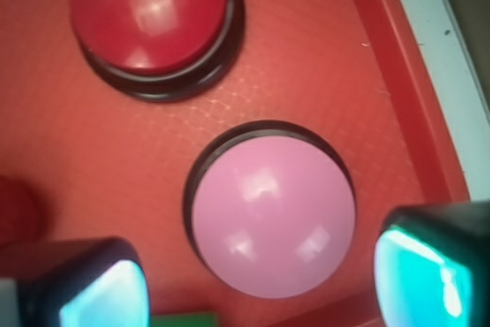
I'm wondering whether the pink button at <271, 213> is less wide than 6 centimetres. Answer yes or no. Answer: no
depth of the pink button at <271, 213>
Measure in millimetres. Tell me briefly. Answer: From the viewpoint of this photo, the pink button at <271, 213> is 133 millimetres away.
